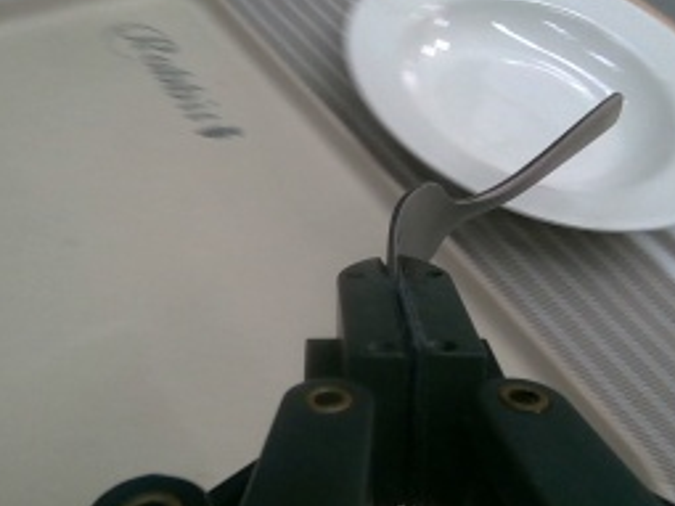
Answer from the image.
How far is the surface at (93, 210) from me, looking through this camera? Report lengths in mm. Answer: around 244 millimeters
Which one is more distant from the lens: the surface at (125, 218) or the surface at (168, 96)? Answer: the surface at (168, 96)
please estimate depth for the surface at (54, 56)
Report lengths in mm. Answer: around 294 millimeters
